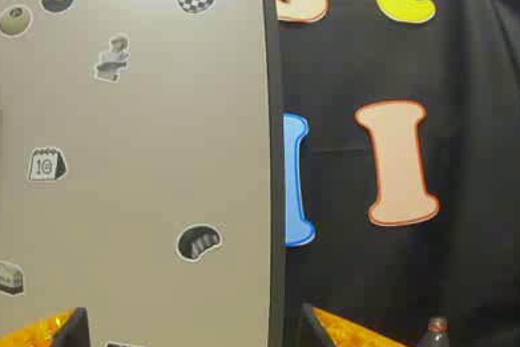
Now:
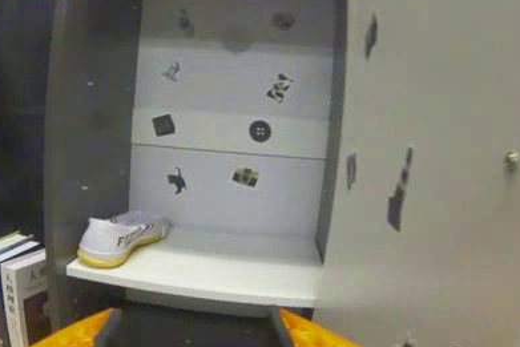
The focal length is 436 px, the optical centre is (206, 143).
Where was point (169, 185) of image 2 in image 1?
hidden
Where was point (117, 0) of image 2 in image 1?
hidden
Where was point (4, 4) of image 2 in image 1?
out of view
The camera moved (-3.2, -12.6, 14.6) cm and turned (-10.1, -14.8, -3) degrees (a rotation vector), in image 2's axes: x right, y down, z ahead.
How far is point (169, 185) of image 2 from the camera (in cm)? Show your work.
In image 1: hidden, so can't triangulate
Estimated depth ≈ 78.1 cm
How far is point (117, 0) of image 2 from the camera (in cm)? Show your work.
In image 1: hidden, so can't triangulate
Estimated depth ≈ 64.7 cm
